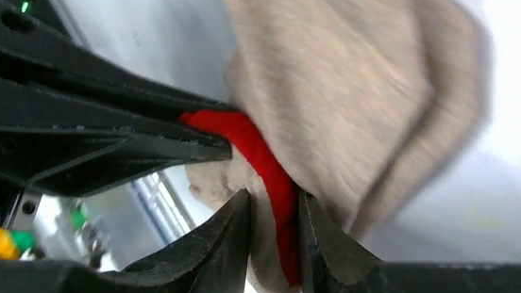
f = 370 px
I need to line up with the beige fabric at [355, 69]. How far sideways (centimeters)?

right: 2.3

